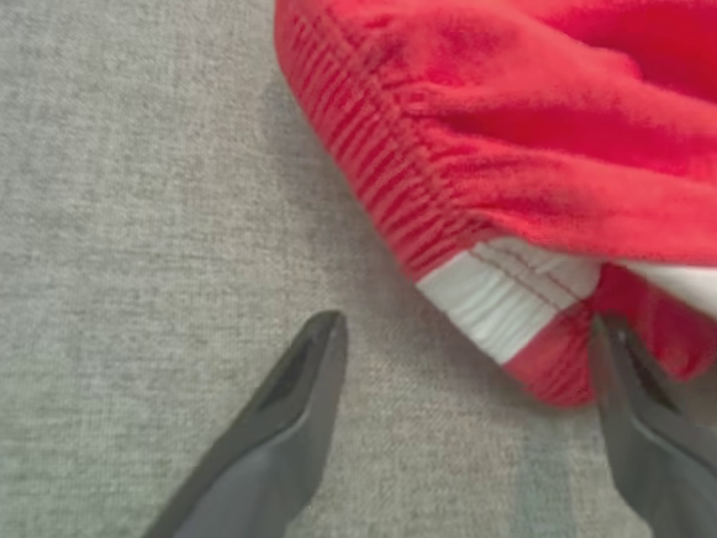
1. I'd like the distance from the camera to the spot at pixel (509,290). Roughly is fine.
10 cm.
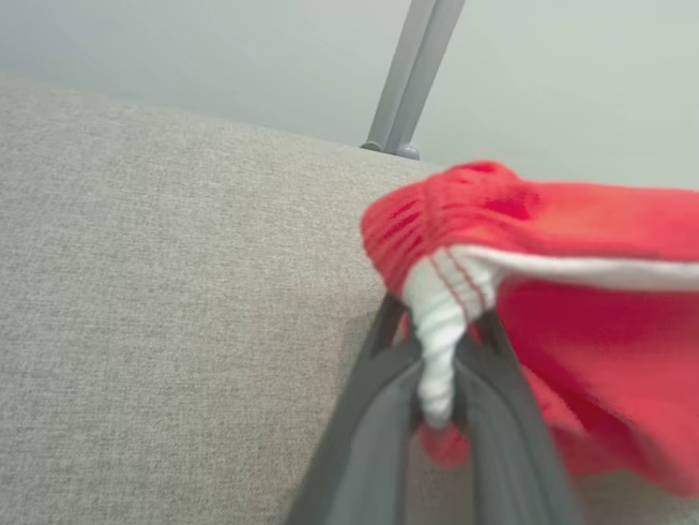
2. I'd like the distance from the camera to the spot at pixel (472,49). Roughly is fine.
68 cm.
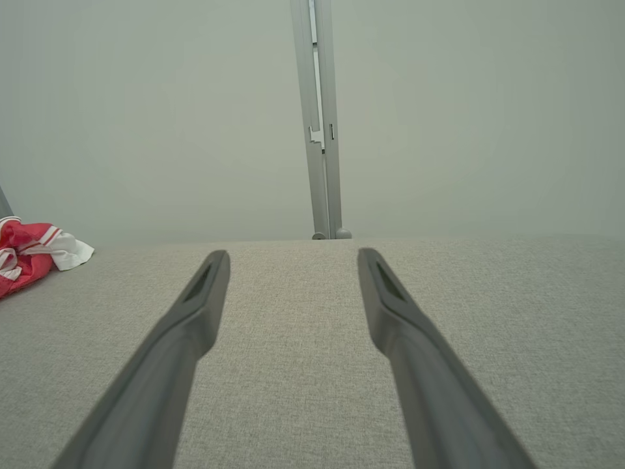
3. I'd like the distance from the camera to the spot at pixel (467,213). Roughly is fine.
72 cm.
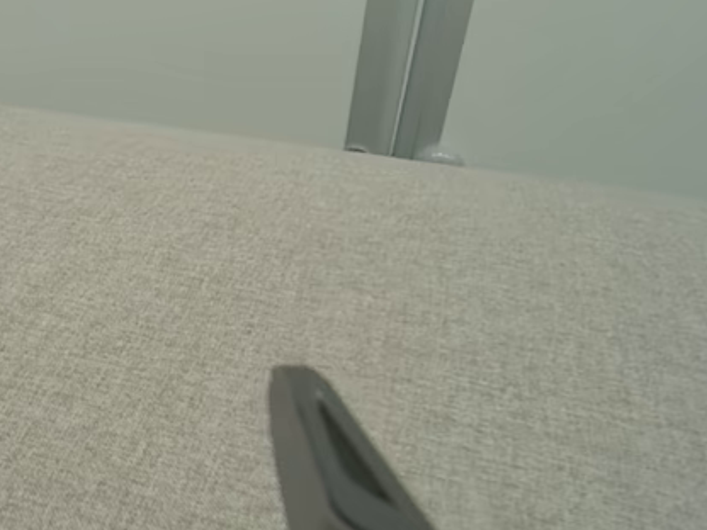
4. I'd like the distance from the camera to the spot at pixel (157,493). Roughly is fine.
18 cm.
